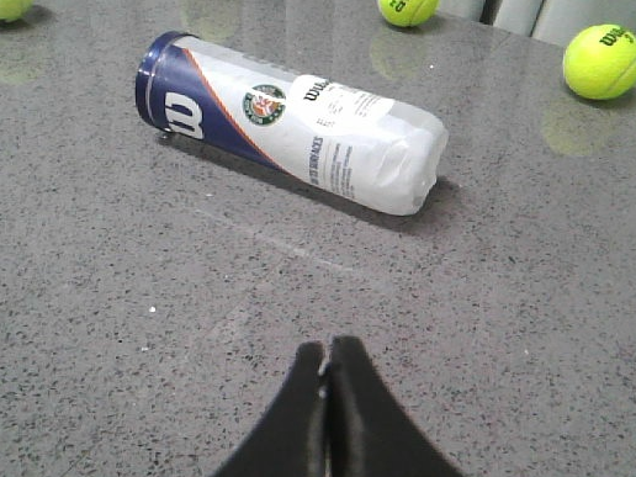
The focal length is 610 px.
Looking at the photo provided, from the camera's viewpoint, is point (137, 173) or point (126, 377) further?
point (137, 173)

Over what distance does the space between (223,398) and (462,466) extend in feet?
0.396

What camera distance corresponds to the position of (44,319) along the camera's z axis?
339mm

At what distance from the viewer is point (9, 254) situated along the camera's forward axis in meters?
0.372

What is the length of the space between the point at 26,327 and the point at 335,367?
0.935 ft

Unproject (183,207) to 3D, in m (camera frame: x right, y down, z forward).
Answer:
(-0.092, -0.021, 0.414)

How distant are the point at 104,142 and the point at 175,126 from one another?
61 millimetres

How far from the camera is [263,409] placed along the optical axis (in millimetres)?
307

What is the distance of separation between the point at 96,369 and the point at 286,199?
6.75 inches

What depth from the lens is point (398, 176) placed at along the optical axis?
0.381 m

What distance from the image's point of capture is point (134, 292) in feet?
1.171

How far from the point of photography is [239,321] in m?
0.347

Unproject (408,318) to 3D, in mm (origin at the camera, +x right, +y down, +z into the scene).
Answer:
(53, 47, 356)

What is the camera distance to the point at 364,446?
7.7cm

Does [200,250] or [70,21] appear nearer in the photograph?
[200,250]

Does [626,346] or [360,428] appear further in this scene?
[626,346]

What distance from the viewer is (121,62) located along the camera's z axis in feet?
1.823

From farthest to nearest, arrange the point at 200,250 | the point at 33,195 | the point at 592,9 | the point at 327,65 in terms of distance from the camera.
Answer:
the point at 592,9
the point at 327,65
the point at 33,195
the point at 200,250

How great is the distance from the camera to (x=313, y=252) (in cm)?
39.2

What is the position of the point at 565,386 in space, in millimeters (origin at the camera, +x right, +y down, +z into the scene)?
(133, 79, 329)

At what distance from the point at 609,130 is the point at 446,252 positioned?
0.241 metres

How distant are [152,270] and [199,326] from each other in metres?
0.053

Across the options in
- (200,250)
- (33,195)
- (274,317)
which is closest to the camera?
(274,317)
